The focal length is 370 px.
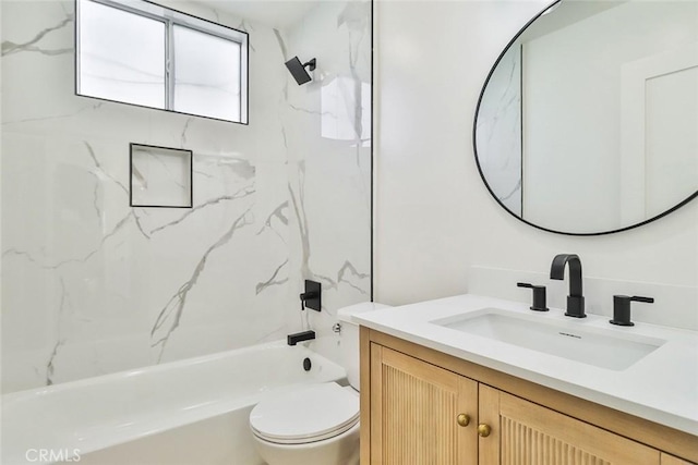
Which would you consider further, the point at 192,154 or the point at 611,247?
the point at 192,154

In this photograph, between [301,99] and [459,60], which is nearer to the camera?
[459,60]

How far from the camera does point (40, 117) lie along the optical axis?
190 centimetres

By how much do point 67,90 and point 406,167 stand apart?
5.96ft

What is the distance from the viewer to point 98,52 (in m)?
2.10

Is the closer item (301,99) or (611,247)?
(611,247)

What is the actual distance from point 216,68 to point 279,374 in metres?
2.08

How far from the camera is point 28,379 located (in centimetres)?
189

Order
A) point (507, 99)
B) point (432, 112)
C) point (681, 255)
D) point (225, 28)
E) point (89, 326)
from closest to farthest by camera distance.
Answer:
point (681, 255) < point (507, 99) < point (432, 112) < point (89, 326) < point (225, 28)

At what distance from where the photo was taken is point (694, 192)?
0.94 m

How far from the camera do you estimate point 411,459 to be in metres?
0.96

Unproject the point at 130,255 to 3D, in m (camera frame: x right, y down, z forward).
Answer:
(-1.25, 0.13, 2.14)

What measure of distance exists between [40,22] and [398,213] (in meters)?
2.06

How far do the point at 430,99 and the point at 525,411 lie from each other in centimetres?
129

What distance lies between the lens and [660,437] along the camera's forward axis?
555 mm

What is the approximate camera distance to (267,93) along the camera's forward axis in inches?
103

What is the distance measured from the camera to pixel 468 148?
1471 mm

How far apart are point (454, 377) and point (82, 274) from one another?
204 cm

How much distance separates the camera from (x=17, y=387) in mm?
1858

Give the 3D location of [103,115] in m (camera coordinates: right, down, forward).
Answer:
(-1.35, -0.64, 2.05)

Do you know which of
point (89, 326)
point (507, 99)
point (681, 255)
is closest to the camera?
point (681, 255)

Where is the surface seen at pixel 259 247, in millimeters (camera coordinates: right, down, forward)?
(-622, 106, 2580)

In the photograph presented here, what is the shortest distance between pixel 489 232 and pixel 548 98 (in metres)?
0.49
